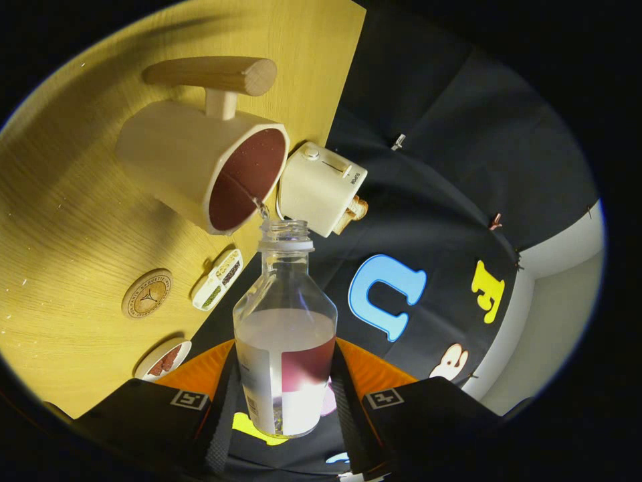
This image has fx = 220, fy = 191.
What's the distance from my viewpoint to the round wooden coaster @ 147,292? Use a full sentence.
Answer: The round wooden coaster @ 147,292 has a depth from the camera of 20.1 centimeters.
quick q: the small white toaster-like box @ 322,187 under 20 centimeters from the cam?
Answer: no
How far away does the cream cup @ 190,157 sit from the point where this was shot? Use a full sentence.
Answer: From where the picture was taken, the cream cup @ 190,157 is about 7.1 centimeters away.
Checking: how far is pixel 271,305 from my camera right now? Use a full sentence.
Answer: Measured from the camera, pixel 271,305 is 10.0 centimeters away.
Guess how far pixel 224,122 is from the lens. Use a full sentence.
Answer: Pixel 224,122 has a depth from the camera of 7.5 centimeters.
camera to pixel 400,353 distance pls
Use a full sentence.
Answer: The estimated depth of pixel 400,353 from the camera is 70.8 centimeters.
